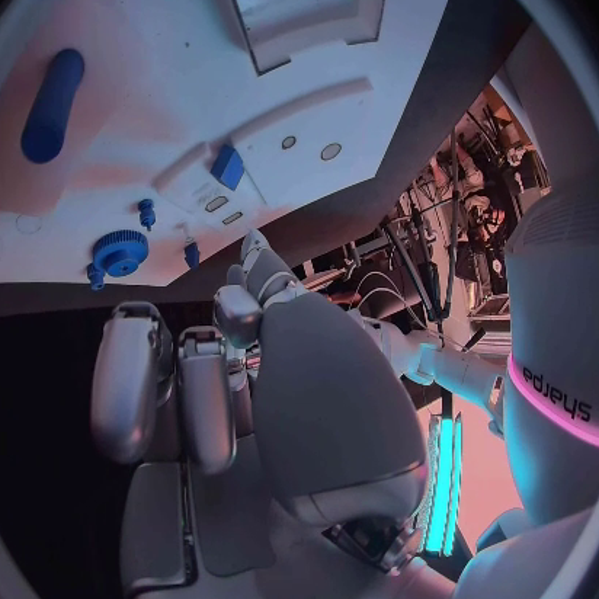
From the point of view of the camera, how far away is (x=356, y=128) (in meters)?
0.16

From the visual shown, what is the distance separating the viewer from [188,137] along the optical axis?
105mm

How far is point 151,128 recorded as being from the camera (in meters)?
0.08

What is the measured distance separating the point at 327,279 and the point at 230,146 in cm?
147.6

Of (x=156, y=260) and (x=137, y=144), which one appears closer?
(x=137, y=144)

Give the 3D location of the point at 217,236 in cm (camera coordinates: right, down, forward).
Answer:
(-11.3, -7.2, 25.4)

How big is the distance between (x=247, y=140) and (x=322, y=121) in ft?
0.20

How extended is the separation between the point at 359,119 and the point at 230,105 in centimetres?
11.1

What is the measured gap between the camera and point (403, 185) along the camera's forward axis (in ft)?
1.13

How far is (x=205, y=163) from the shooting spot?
127 mm

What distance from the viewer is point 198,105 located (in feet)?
0.29

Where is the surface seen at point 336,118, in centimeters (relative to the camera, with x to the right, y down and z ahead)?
(3.2, -12.0, 13.6)

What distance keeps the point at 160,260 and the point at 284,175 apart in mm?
189

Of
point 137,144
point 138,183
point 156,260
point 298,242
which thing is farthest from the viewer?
point 298,242

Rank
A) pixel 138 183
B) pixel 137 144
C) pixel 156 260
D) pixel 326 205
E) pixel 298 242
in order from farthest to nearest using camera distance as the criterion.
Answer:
pixel 298 242, pixel 326 205, pixel 156 260, pixel 138 183, pixel 137 144

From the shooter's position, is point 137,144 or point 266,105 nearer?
point 137,144

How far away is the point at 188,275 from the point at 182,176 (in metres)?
0.24

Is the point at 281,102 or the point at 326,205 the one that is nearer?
the point at 281,102

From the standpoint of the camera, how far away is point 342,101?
12.0 centimetres

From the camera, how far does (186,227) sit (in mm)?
197

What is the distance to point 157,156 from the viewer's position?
10.2 centimetres

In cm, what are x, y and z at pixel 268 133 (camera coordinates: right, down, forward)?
(-2.2, -10.1, 12.7)
